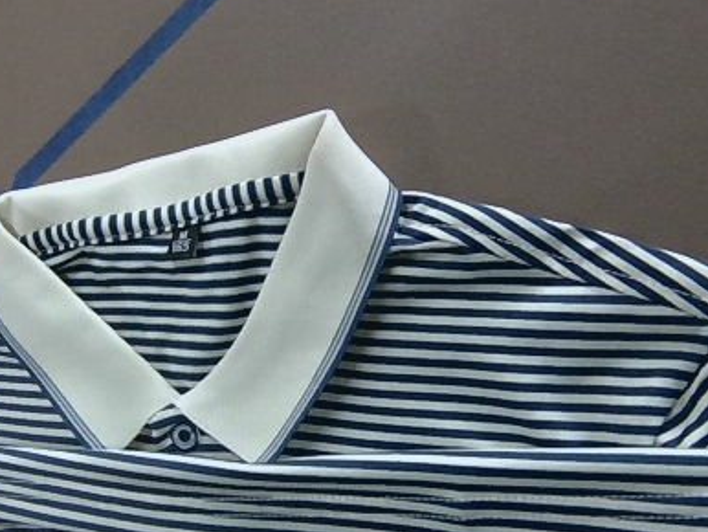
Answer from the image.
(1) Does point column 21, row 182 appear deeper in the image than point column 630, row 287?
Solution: Yep
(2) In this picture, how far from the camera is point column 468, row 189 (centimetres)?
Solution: 30.3 cm
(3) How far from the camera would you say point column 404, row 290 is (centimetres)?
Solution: 30.4 cm
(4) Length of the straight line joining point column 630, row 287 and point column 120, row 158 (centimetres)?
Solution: 20.9 cm
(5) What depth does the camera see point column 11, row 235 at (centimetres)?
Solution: 35.4 cm
